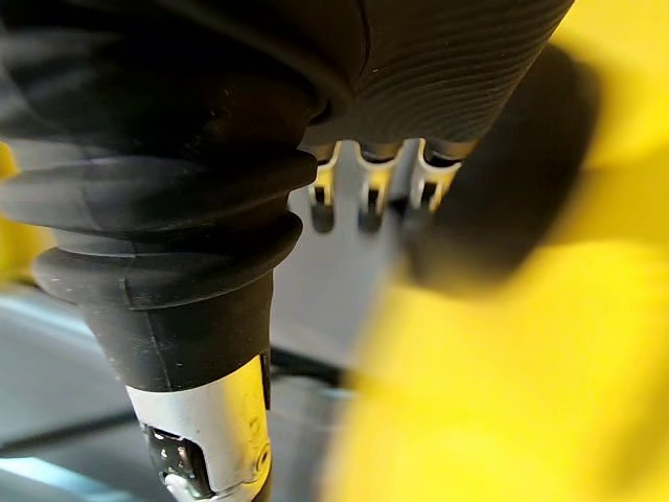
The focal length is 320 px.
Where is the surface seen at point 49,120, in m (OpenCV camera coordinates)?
(-0.038, -0.019, 0.042)

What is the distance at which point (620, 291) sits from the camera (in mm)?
122

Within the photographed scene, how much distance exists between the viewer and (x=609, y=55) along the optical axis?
129mm

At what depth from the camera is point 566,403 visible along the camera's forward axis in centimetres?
12.6

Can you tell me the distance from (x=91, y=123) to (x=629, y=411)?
0.17 meters

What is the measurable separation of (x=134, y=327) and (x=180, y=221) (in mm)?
27

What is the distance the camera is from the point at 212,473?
8.3 cm

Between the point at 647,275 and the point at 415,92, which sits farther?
the point at 647,275

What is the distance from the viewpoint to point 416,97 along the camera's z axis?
72 mm

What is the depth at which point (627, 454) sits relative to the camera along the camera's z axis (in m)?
0.10

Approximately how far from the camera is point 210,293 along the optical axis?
6.1 cm

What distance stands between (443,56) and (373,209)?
0.11 meters

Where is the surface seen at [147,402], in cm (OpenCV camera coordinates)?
(-4.2, 3.3, 7.4)

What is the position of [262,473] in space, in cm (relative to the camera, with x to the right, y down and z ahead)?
(-1.9, 6.4, 9.6)

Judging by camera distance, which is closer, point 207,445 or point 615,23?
point 207,445

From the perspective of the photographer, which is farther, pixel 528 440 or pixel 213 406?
pixel 528 440

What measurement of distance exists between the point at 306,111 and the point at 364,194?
0.10 metres

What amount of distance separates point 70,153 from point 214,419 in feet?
0.21

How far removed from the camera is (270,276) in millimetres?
75

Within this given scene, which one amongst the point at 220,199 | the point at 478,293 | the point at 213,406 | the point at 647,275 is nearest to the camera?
the point at 220,199

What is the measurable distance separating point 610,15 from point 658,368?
0.451ft

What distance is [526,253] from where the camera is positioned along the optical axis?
165mm

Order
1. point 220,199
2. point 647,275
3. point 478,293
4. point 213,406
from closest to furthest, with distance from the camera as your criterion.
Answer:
point 220,199, point 213,406, point 647,275, point 478,293
